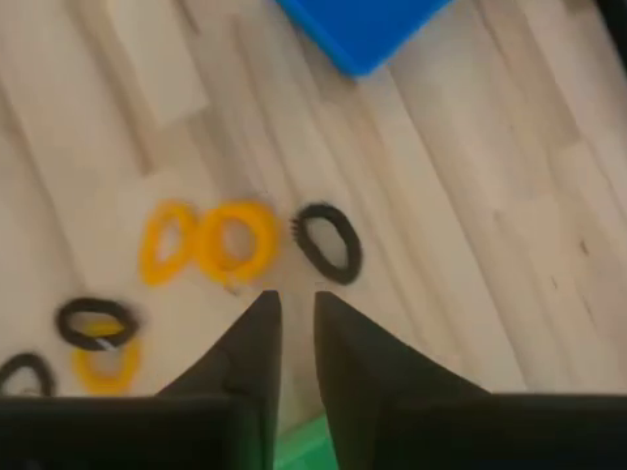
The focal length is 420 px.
The green basket seen at (310,435) doesn't move. Which direction in the frame, up or down, does the black spring keychain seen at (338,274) have to travel to reach it?
=> down
The black spring keychain narrower than 6 cm?
=> Yes
